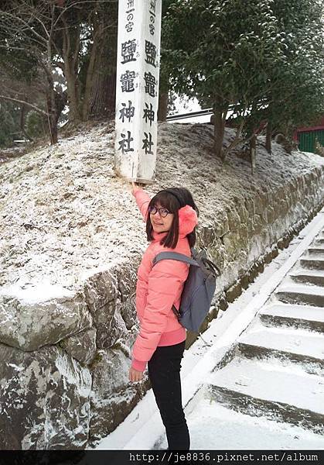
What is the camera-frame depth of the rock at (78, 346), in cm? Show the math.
Edge pixels: (59, 345), (96, 345)
Physical size across the line of sight ≈ 26.1 cm
Apparent size = 96 − 59 = 37 px
Focal length ≈ 340 px
Distance = focal length × physical size ÷ apparent size = 340 × 26.1 ÷ 37 = 239.8 cm
